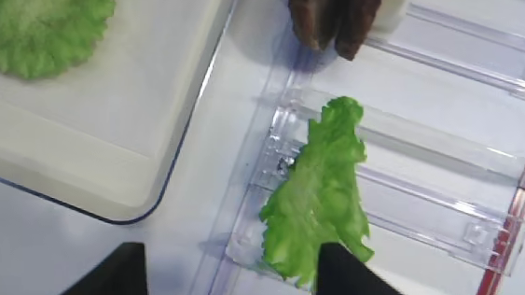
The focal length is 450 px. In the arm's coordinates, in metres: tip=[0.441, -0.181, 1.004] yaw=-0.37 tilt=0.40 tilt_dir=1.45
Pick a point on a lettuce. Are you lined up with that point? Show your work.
Lettuce: at (31, 19)
Going straight down, the gripper lands at: (261, 213)
Error right in the image ≈ -0.156 m
Error up in the image ≈ 0.131 m
Image right, in the arm's axes = (cos(yaw), sin(yaw)) = (cos(-0.37), sin(-0.37)) = (0.932, -0.362)
Image up, in the arm's axes = (-sin(yaw), cos(yaw)) = (0.362, 0.932)
Move = error right × image right + error up × image up = -0.156 × (0.932, -0.362) + 0.131 × (0.362, 0.932) = (-0.098, 0.179) m
Target = tip + move = (0.441, -0.181) + (-0.098, 0.179) = (0.343, -0.002) m
Length of the move = √((-0.098)² + 0.179²) = 0.204 m
Lined up (within 0.02 m)? 0.204 ≥ 0.02, so no
